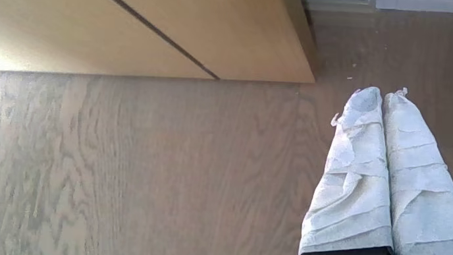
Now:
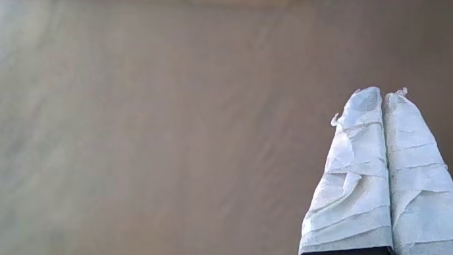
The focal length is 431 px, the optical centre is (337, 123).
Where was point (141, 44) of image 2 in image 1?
[171, 119]
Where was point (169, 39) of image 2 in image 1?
[197, 114]
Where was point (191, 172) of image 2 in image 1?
[211, 246]
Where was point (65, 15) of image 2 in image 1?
[103, 92]
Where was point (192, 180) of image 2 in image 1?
[211, 254]
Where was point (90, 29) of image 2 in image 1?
[124, 105]
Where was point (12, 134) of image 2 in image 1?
[41, 205]
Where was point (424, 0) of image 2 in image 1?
[443, 75]
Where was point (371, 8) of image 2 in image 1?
[392, 83]
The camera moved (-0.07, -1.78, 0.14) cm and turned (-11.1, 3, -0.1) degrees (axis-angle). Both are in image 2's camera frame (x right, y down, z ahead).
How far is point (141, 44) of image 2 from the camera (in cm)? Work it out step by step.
Same point in image 1: (171, 119)
Lens distortion: small
Without the rotation = (171, 119) rotated by (11.1, -3, 0.1) degrees = (141, 33)
Shift in y = 33 - 44 = -11 px
Pixels from centre = 33 - 123 = -90 px
Depth = (focal length * move down - pixels from centre * move ahead) / shift = (431 * (-1.78) - (-90) * 0.14) / (-11) = (-767.18 - (-12.6)) / (-11) = -754.58 / (-11) = 68.6 cm
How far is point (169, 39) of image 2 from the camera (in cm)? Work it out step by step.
Same point in image 1: (197, 114)
Lens distortion: small
Without the rotation = (197, 114) rotated by (11.1, -3, 0.1) degrees = (168, 28)
Shift in y = 28 - 39 = -11 px
Pixels from centre = 28 - 123 = -95 px
Depth = (focal length * move down - pixels from centre * move ahead) / shift = (431 * (-1.78) - (-95) * 0.14) / (-11) = (-767.18 - (-13.3)) / (-11) = -753.88 / (-11) = 68.5 cm
